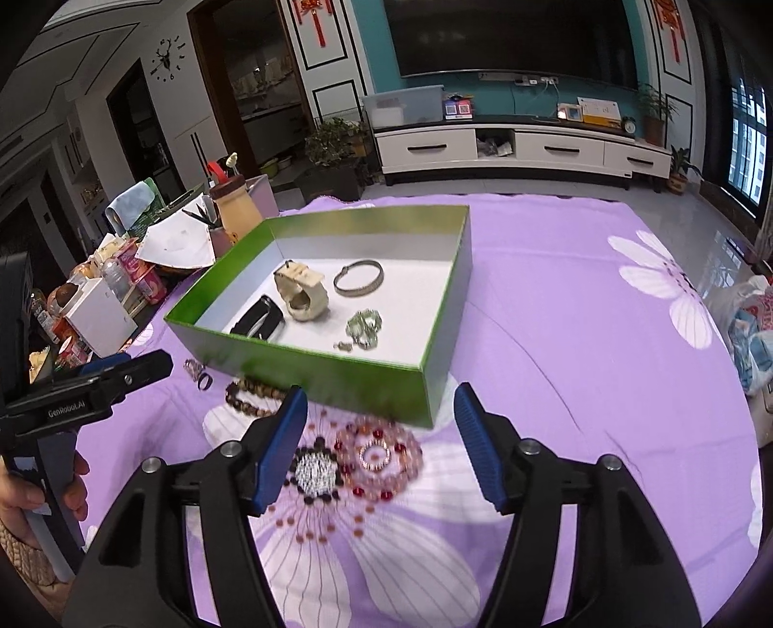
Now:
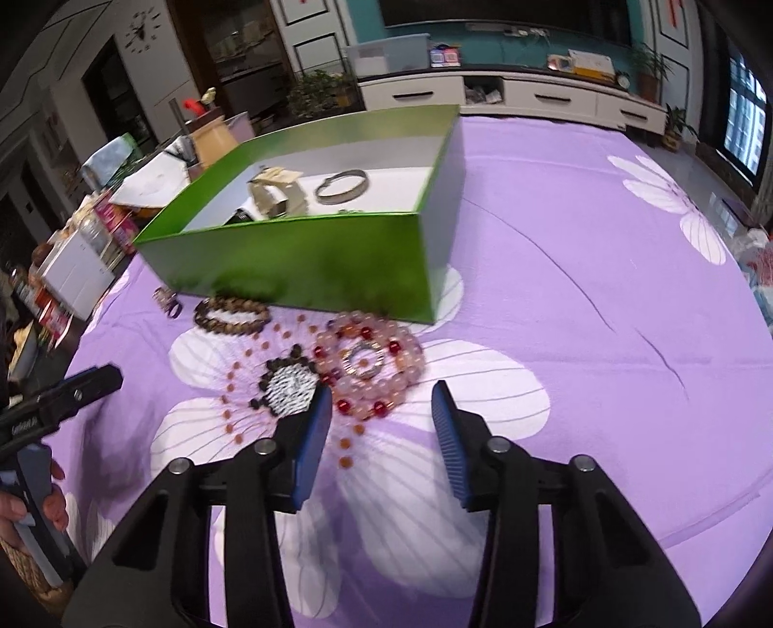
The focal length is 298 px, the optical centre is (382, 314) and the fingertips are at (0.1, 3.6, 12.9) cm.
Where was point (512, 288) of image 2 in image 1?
[501, 397]
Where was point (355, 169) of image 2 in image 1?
[371, 260]
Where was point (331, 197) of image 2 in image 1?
[348, 291]
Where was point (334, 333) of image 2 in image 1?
[352, 433]
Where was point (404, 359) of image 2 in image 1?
[407, 458]
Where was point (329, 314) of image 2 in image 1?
[347, 412]
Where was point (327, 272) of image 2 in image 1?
[346, 376]
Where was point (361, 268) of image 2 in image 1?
[374, 378]
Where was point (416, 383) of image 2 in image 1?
[415, 477]
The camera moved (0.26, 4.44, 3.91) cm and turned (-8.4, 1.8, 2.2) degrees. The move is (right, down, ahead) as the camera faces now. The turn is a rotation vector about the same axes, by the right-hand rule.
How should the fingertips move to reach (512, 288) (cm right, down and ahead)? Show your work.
In image 1: (501, 397)
Lens distortion: too large to triangulate
Depth by eye ≈ 17.3 cm
Right of the camera ≈ 8.2 cm
Down from the camera ≈ -1.6 cm
From the fingertips = (right, down, depth) - fingertips = (8.2, -1.6, 17.3) - (0.1, 3.6, 12.9) = (8.1, -5.2, 4.4) cm
Between the fingers? no
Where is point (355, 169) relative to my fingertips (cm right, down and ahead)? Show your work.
In image 1: (371, 260)
Lens distortion: too large to triangulate
Depth by eye ≈ 30.3 cm
Right of the camera ≈ -2.9 cm
Down from the camera ≈ -16.1 cm
From the fingertips = (right, down, depth) - fingertips = (-2.9, -16.1, 30.3) - (0.1, 3.6, 12.9) = (-3.0, -19.7, 17.4) cm
Between the fingers? no
